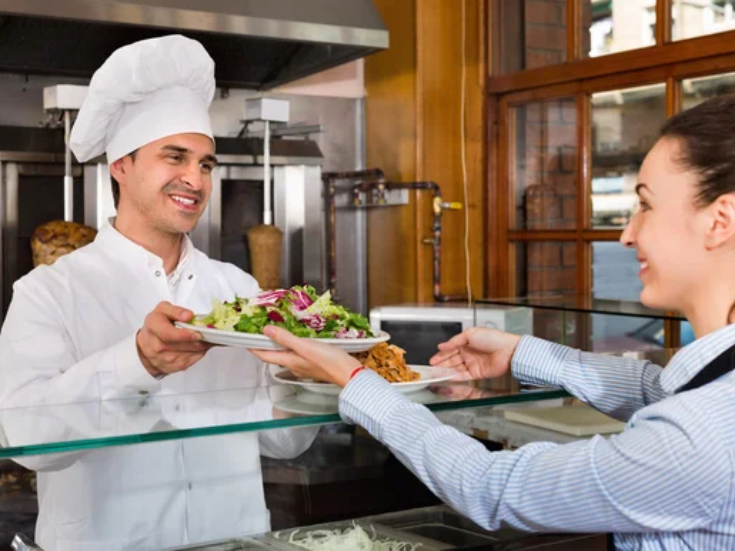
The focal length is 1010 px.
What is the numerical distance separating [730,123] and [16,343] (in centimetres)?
124

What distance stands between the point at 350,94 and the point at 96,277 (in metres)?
2.81

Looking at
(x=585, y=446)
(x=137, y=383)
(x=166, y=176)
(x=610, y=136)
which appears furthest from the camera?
(x=610, y=136)

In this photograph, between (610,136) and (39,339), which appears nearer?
(39,339)

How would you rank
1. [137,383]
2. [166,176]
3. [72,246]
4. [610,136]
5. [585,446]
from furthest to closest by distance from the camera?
1. [610,136]
2. [72,246]
3. [166,176]
4. [137,383]
5. [585,446]

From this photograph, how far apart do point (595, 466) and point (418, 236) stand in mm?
3425

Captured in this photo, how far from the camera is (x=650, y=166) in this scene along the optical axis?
1.16 meters

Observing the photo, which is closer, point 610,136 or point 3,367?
point 3,367

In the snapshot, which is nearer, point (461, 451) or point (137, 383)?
point (461, 451)

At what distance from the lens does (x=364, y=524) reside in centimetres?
151

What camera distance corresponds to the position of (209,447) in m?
1.44

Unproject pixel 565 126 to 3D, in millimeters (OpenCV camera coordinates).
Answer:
(829, -624, 4232)

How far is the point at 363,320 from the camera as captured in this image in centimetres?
152

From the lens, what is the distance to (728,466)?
0.99 meters

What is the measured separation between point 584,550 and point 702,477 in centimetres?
62

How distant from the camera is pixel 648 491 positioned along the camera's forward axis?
3.29 feet

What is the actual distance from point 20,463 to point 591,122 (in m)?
3.31

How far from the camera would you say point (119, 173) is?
2117mm

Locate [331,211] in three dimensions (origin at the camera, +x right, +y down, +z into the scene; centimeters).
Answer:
(-16, -29, 455)

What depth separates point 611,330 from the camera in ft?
10.9

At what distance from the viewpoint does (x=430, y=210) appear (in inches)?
173

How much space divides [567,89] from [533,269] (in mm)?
781

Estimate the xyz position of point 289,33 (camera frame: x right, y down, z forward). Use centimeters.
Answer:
(-27, -83, 345)
